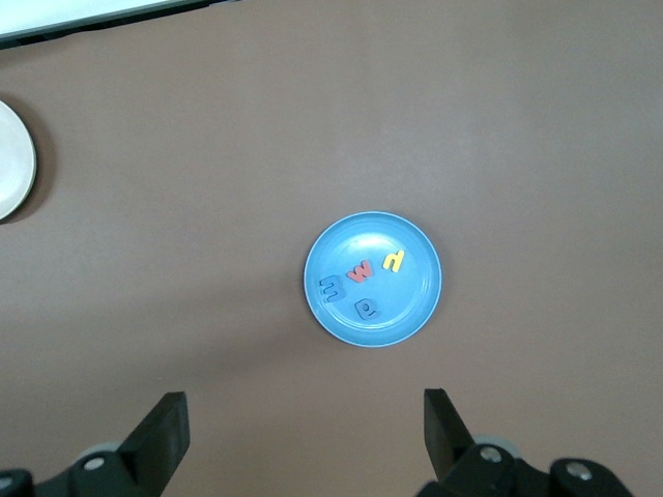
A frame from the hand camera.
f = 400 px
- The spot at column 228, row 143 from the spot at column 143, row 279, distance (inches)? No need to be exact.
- 10 inches
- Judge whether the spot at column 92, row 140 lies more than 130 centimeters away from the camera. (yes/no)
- no
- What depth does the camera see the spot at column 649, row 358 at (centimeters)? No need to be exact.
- 60 centimeters
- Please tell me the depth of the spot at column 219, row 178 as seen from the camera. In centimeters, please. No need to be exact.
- 59 centimeters
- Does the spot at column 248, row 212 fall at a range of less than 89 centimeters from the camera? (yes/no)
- yes
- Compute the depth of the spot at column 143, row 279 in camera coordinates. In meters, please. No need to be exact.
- 0.60 meters
